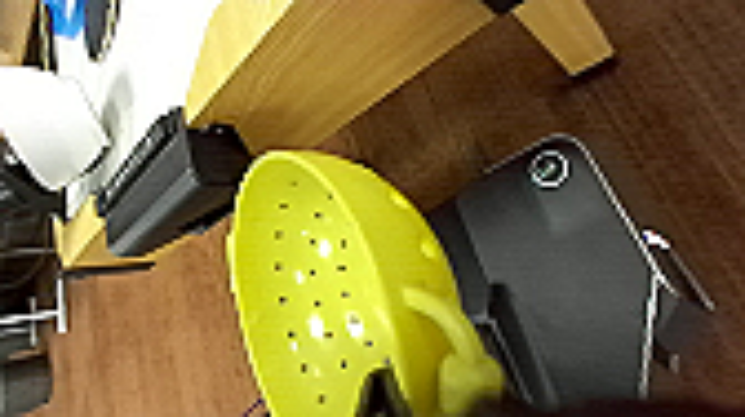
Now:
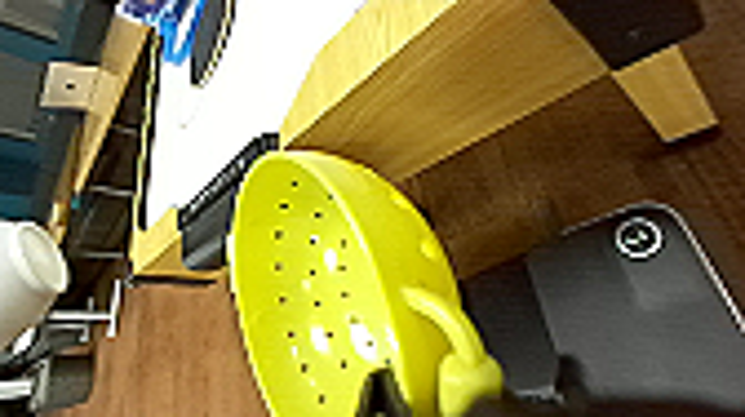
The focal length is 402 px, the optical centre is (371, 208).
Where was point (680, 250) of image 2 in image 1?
[584, 177]
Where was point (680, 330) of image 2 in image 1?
[587, 245]
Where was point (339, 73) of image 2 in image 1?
[233, 39]
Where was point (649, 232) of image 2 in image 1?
[558, 163]
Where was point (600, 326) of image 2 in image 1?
[523, 251]
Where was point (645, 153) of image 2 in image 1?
[556, 87]
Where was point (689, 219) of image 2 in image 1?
[591, 146]
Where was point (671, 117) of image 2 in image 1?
[573, 51]
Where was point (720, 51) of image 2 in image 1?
out of view
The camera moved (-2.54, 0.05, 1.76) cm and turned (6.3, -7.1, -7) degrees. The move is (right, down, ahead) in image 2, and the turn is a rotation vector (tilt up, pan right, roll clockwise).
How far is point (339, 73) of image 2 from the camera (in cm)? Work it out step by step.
Match in image 1: (233, 39)
Lens distortion: small
Corrected for the turn = (233, 39) rotated by (-6.3, 7.1, 7) degrees = (308, 82)
Disparity in x = 308 - 339 = -31 px
Pixels from centre = 308 - 371 = -63 px
Depth = (focal length * move right - pixels from centre * move ahead) / disparity = (402 * (-2.54) - (-63) * 1.76) / (-31) = (-1021.08 - (-110.88)) / (-31) = -910.2 / (-31) = 29.4 cm
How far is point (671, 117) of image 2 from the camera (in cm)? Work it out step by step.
Match in image 1: (573, 51)
Lens distortion: small
Corrected for the turn = (573, 51) rotated by (-6.3, 7.1, 7) degrees = (648, 120)
Disparity in x = 648 - 671 = -23 px
Pixels from centre = 648 - 371 = 277 px
Depth = (focal length * move right - pixels from centre * move ahead) / disparity = (402 * (-2.54) - 277 * 1.76) / (-23) = (-1021.08 - 487.52) / (-23) = -1508.6 / (-23) = 65.6 cm
